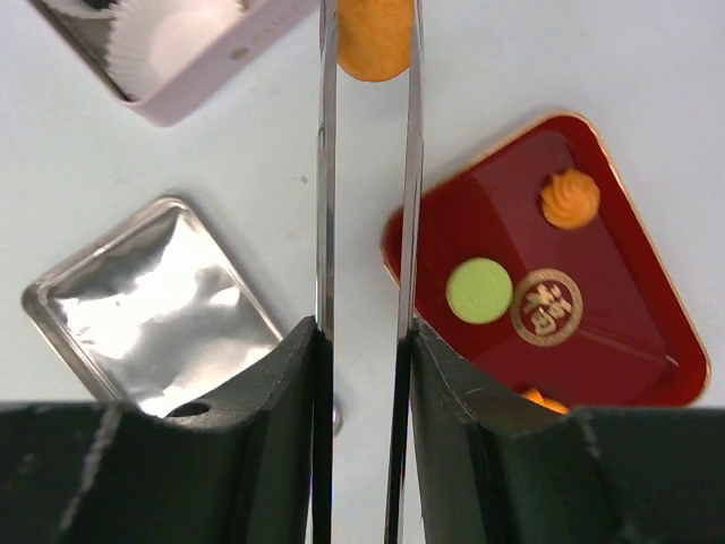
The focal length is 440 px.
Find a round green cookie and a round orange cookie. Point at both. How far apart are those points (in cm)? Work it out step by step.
Round green cookie: pixel (479, 288), depth ≈ 30.0 cm
Round orange cookie: pixel (570, 198), depth ≈ 29.7 cm
Gap across the image ≈ 8.6 cm
Depth gap = 30.0 − 29.7 = 0.3 cm
Straight-line distance = √(gap across the image² + depth gap²) = √(8.6² + 0.3²) = 8.6 cm
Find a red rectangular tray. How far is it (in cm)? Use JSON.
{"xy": [632, 350], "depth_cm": 33.1}
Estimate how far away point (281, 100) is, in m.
0.28
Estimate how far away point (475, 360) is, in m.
0.32
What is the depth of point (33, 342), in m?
0.28
